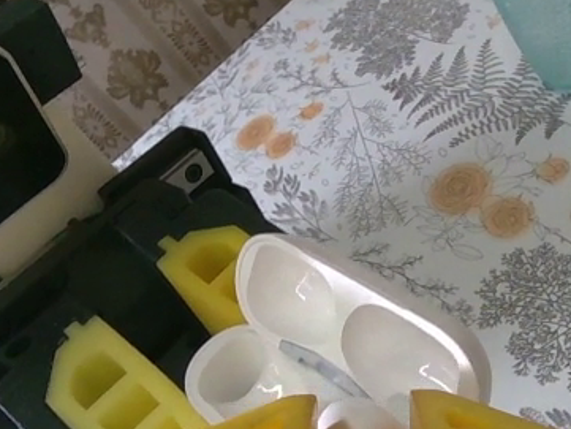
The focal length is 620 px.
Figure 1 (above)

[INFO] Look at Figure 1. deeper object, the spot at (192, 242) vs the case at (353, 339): The spot at (192, 242)
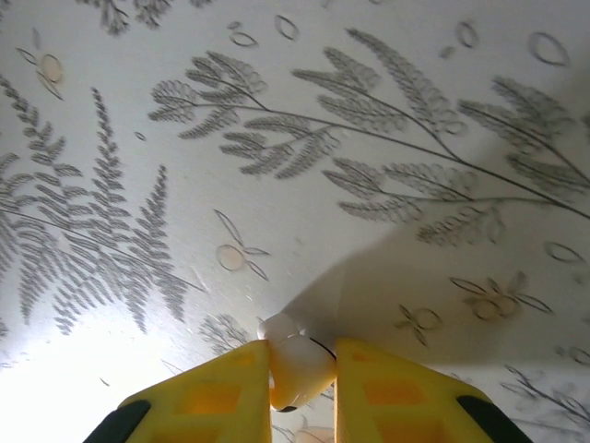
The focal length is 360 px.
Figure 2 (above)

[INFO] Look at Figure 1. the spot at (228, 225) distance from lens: 6.1 inches
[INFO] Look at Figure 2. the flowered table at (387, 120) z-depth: 2.9 inches
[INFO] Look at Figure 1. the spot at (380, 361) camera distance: 4.2 inches
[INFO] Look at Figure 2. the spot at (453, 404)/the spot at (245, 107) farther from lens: The spot at (245, 107)
